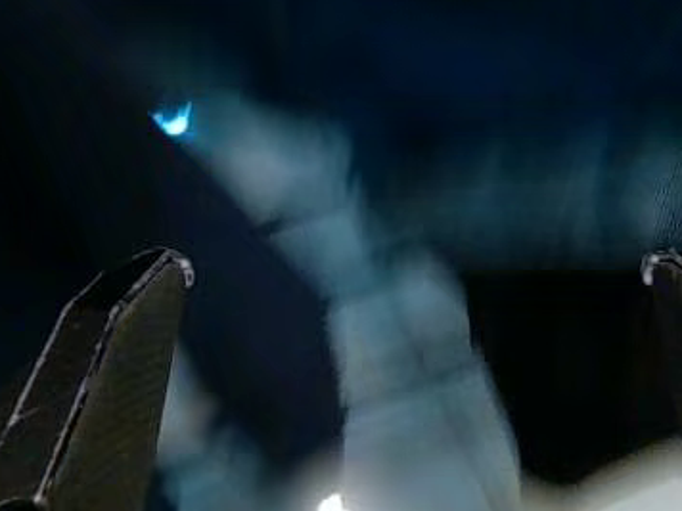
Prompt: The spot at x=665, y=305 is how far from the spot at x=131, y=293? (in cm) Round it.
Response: 7 cm

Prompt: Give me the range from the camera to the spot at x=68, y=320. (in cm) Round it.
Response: 9 cm

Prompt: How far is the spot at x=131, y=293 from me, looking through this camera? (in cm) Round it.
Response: 10 cm

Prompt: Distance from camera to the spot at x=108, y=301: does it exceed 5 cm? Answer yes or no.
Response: yes

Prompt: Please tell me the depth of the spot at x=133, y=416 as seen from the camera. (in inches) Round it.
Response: 4 in

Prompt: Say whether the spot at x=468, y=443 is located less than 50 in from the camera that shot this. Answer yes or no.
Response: yes

